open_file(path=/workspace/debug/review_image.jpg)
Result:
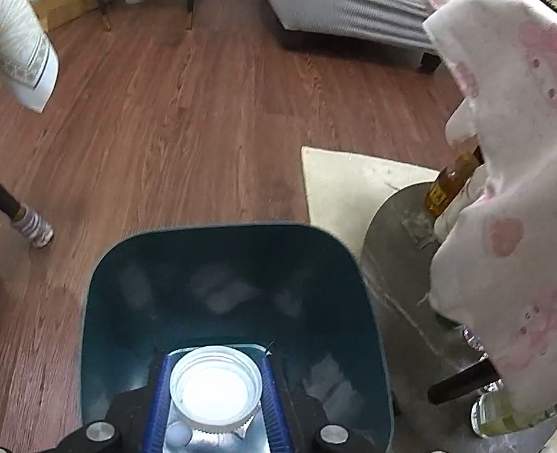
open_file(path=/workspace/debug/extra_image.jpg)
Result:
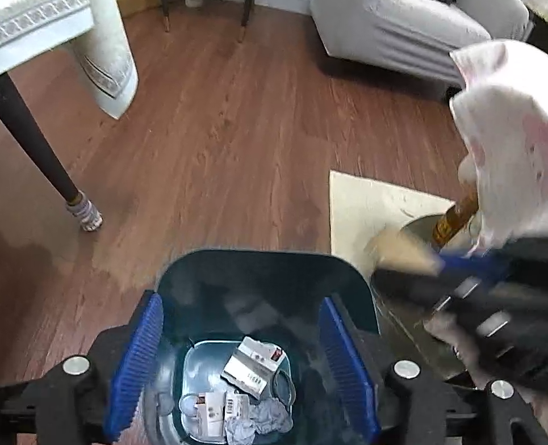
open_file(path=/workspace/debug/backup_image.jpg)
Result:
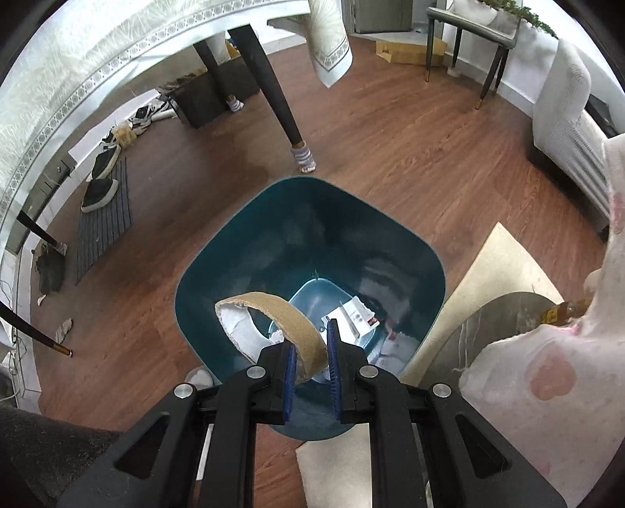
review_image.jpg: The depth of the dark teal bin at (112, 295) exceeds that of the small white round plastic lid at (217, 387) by 17.2 centimeters.
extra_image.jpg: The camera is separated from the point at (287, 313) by 50.7 centimeters.
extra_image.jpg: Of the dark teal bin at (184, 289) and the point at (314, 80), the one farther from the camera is the point at (314, 80).
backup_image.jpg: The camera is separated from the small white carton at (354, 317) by 45.7 centimeters.
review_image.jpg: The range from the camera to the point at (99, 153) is 70.3 centimeters.
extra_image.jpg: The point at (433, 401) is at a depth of 7.0 centimeters.
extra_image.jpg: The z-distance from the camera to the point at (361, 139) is 96.4 centimeters.
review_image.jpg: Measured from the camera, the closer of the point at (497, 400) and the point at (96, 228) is the point at (497, 400).
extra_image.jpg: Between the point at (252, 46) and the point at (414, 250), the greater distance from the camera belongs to the point at (252, 46).
